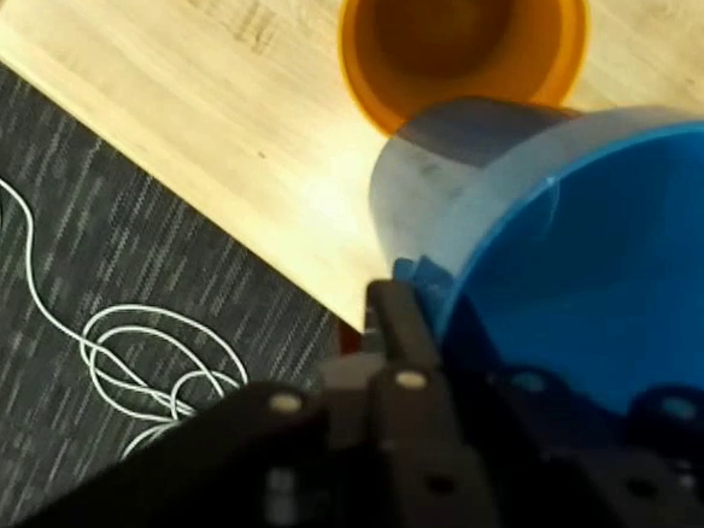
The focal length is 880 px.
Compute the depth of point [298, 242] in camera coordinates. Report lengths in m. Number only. 0.569
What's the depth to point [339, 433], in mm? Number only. 123
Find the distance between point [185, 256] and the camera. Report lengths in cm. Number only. 162.8
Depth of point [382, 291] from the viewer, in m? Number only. 0.164
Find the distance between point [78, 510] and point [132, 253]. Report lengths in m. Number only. 1.586
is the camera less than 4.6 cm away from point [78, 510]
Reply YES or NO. NO
